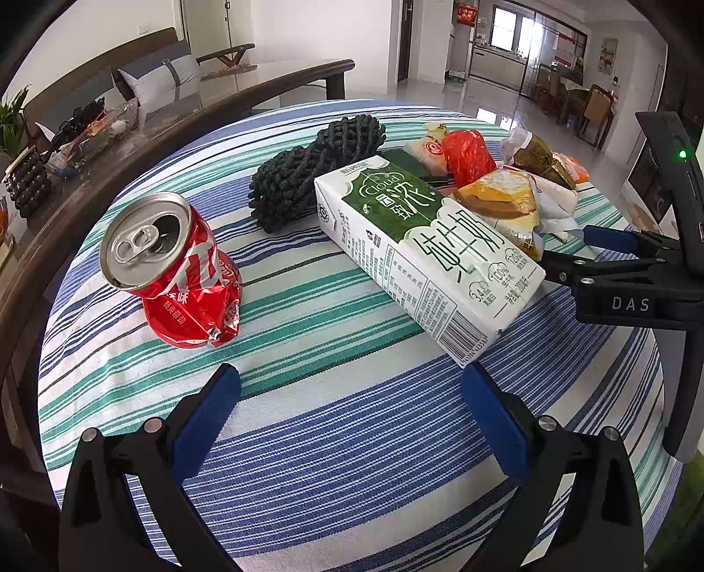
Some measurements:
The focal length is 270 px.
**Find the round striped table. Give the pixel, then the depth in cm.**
(352, 440), 9.8 cm

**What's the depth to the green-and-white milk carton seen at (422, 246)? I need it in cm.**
10.6 cm.

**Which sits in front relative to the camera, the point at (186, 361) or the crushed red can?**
The crushed red can.

